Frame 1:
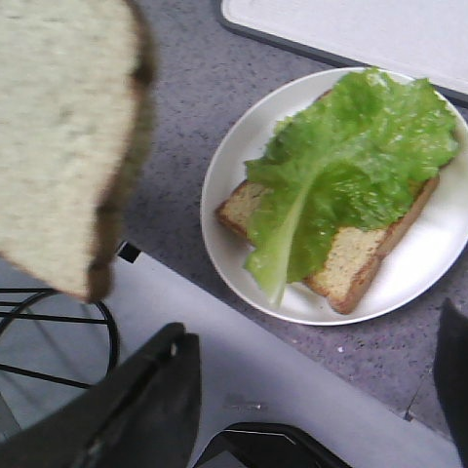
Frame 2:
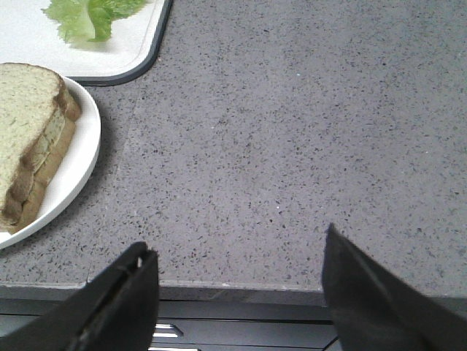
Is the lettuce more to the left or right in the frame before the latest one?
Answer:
right
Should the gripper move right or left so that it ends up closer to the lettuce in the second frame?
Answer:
left
